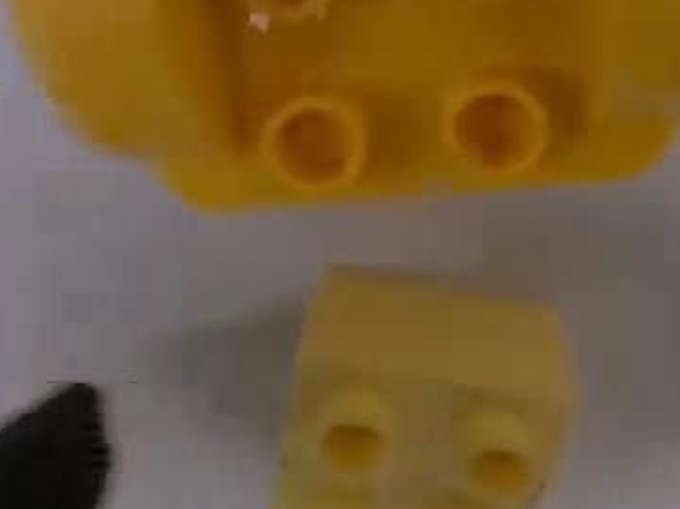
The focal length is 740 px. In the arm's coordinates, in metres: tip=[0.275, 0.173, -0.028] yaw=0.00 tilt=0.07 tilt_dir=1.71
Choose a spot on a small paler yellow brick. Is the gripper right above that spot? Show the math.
Small paler yellow brick: pixel (419, 425)
Where the gripper would land: (430, 421)
Offset right in the image: about -0.001 m
Offset up in the image: about 0.008 m
Image right, in the arm's axes = (cos(yaw), sin(yaw)) = (cos(0.00), sin(0.00)) = (1.000, 0.000)
Image up, in the arm's axes = (-sin(yaw), cos(yaw)) = (0.000, 1.000)
Move = offset right * image right + offset up * image up = -0.001 * (1.000, 0.000) + 0.008 * (0.000, 1.000) = (-0.001, 0.008) m
New position = tip + move = (0.275, 0.173) + (-0.001, 0.008) = (0.274, 0.181) m
Length of the move = sqrt((-0.001)^2 + 0.008^2) = 0.008 m
Lined up (within 0.02 m)? 0.008 < 0.02, so yes
